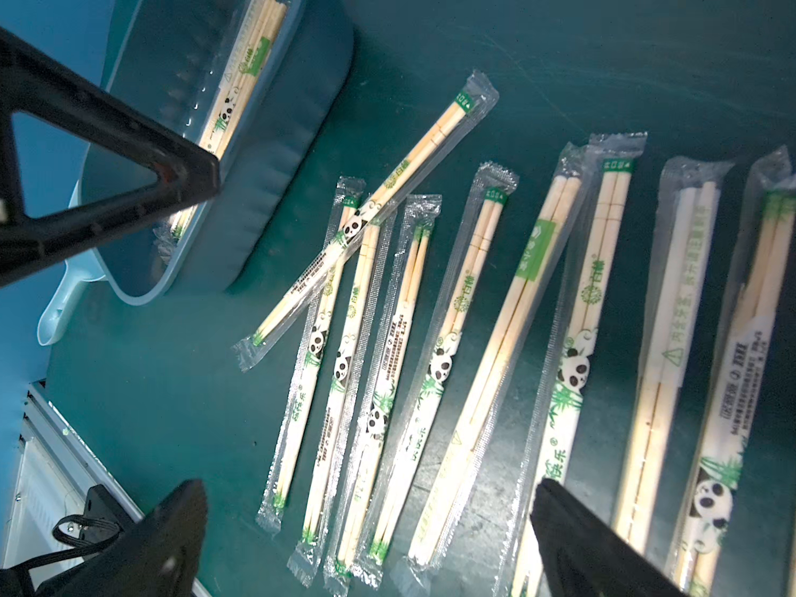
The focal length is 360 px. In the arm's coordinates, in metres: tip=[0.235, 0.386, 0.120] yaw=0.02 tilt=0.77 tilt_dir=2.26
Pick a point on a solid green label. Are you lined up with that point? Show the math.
Solid green label: at (530, 263)
Spot straight below the gripper: (469, 435)
Error right in the picture ≈ 0.033 m
Error up in the picture ≈ 0.080 m
Picture right, in the arm's axes = (cos(yaw), sin(yaw)) = (cos(0.02), sin(0.02)) = (1.000, 0.020)
Picture up, in the arm's axes = (-sin(yaw), cos(yaw)) = (-0.020, 1.000)
Move = error right × picture right + error up × picture up = 0.033 × (1.000, 0.020) + 0.080 × (-0.020, 1.000) = (0.031, 0.081) m
Goal = tip + move = (0.235, 0.386) + (0.031, 0.081) = (0.266, 0.467) m
Length of the move = √(0.031² + 0.081²) = 0.087 m
Lined up (within 0.02 m)? 0.087 ≥ 0.02, so no
